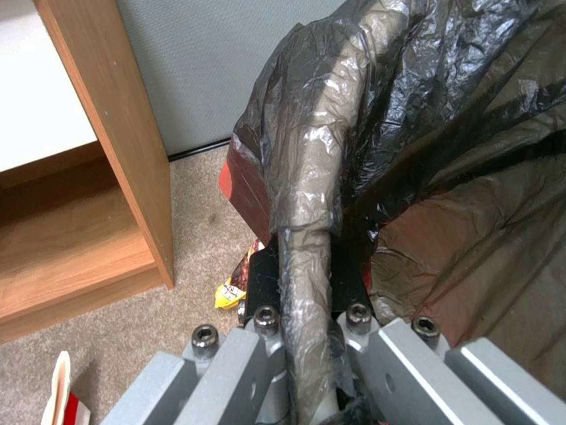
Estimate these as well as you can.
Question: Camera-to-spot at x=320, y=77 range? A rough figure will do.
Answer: 13 centimetres

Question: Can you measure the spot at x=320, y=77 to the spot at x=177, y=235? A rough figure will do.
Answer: 61 centimetres

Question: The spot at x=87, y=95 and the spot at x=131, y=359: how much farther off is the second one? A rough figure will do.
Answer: 15 centimetres

